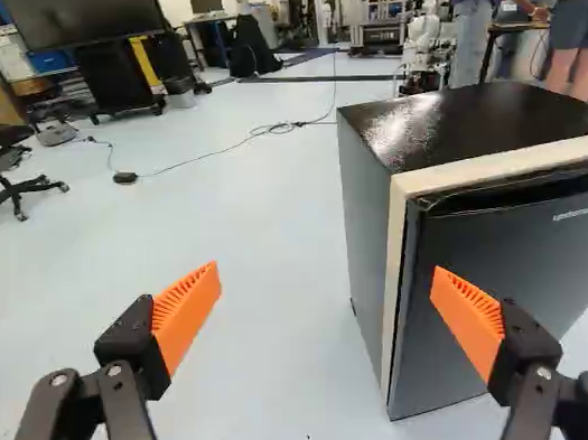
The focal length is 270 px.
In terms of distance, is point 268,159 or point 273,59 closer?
point 268,159

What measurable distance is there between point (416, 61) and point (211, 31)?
5101mm

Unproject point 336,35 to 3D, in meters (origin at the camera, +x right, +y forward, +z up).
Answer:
(1.039, 6.314, 4.538)

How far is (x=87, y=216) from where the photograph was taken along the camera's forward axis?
1960mm

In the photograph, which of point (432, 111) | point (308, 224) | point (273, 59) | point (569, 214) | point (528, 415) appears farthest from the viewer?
point (273, 59)

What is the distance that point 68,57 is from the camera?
12.388ft

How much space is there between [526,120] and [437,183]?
0.278m

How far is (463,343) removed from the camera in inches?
5.33

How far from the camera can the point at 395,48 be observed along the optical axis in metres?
4.911

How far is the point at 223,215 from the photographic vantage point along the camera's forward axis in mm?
1701

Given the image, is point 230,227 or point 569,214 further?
point 230,227

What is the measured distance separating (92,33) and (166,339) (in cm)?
388.6

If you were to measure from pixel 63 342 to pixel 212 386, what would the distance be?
2.294 feet

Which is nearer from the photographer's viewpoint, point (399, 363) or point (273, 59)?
point (399, 363)

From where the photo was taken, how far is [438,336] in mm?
486

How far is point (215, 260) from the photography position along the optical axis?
4.605ft

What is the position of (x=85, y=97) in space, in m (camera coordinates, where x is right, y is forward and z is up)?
(-2.981, 4.155, 1.767)

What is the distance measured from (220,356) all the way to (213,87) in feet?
16.189

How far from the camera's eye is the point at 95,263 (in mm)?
1544

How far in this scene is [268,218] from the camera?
1596 mm

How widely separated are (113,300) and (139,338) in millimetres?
1433

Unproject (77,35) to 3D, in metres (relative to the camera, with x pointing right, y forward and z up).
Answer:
(-2.168, 2.858, 1.866)

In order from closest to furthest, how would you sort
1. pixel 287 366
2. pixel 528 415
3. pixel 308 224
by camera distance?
pixel 528 415
pixel 287 366
pixel 308 224
